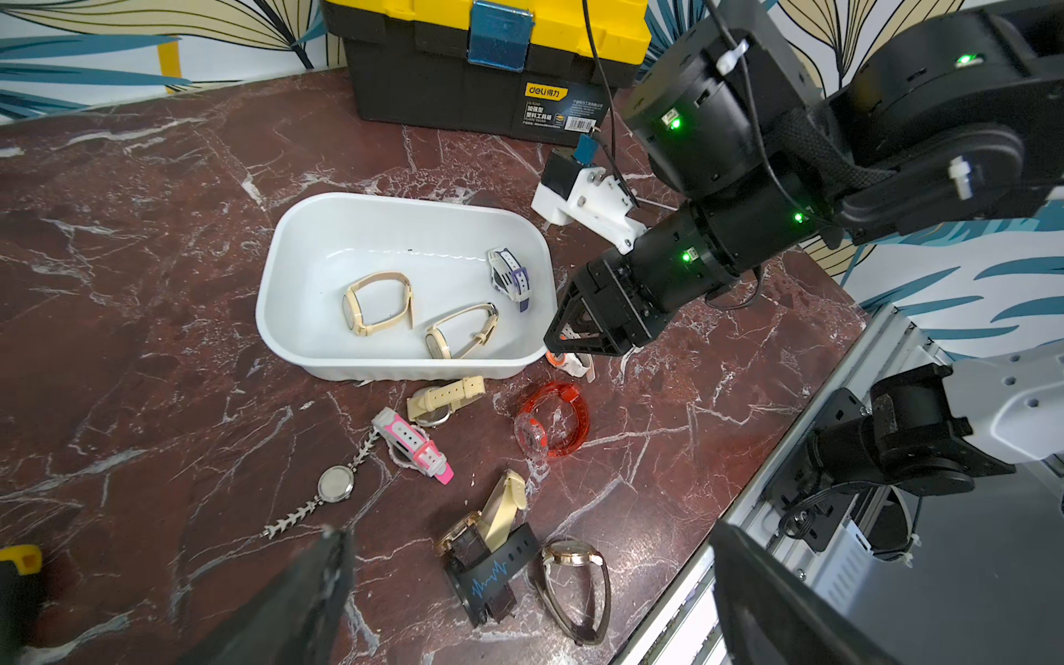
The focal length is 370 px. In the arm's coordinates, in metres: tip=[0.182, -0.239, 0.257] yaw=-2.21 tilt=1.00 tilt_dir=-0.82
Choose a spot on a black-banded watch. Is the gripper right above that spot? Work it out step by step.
Black-banded watch: pixel (489, 567)
Spot straight below the gripper: (456, 548)
Offset right in the image: about 0.023 m
Offset up in the image: about -0.010 m
Image right, in the arm's axes = (cos(yaw), sin(yaw)) = (cos(-2.21), sin(-2.21)) = (-0.597, -0.803)
Image up, in the arm's axes = (-sin(yaw), cos(yaw)) = (0.803, -0.597)
Move = offset right * image right + offset up * image up = 0.023 * (-0.597, -0.803) + (-0.010) * (0.803, -0.597) = (-0.022, -0.012) m
New position = tip + move = (0.182, -0.239) + (-0.022, -0.012) = (0.160, -0.251) m
Distance to move = sqrt((-0.022)^2 + (-0.012)^2) = 0.025 m
Lined up (within 0.02 m)? 0.025 >= 0.02, so no
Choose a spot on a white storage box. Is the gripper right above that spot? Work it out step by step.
White storage box: pixel (276, 259)
Spot straight below the gripper: (456, 548)
Offset right in the image: about -0.170 m
Offset up in the image: about 0.202 m
Image right, in the arm's axes = (cos(yaw), sin(yaw)) = (cos(-2.21), sin(-2.21)) = (-0.597, -0.803)
Image up, in the arm's axes = (-sin(yaw), cos(yaw)) = (0.803, -0.597)
Move = offset right * image right + offset up * image up = -0.170 * (-0.597, -0.803) + 0.202 * (0.803, -0.597) = (0.264, 0.016) m
New position = tip + move = (0.182, -0.239) + (0.264, 0.016) = (0.446, -0.223) m
Distance to move = sqrt(0.264^2 + 0.016^2) = 0.264 m
Lined up (within 0.02 m)? 0.264 >= 0.02, so no
